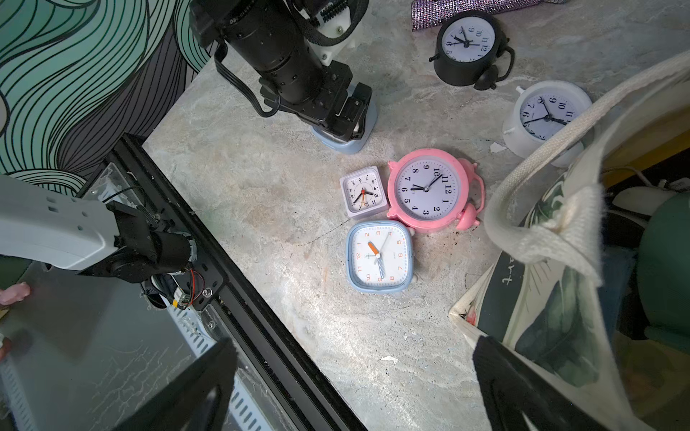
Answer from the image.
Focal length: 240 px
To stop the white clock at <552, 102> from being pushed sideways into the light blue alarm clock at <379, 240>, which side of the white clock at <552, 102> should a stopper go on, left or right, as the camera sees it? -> left
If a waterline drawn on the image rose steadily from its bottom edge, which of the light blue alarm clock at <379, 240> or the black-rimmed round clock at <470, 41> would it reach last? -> the black-rimmed round clock
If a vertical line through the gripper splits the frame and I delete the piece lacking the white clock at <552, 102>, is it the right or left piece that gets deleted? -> left
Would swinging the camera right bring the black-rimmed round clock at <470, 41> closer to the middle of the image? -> yes
